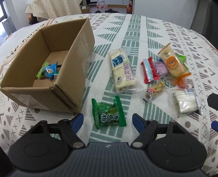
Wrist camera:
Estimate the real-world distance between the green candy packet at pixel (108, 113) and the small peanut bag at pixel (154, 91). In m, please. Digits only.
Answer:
0.098
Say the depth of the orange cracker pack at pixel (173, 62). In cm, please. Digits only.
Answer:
19.1
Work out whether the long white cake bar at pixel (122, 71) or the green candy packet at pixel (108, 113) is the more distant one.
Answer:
long white cake bar
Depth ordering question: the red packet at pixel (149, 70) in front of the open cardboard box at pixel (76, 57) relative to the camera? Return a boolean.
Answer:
False
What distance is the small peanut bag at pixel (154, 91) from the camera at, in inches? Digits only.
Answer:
7.1
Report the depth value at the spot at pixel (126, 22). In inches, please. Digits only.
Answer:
16.0
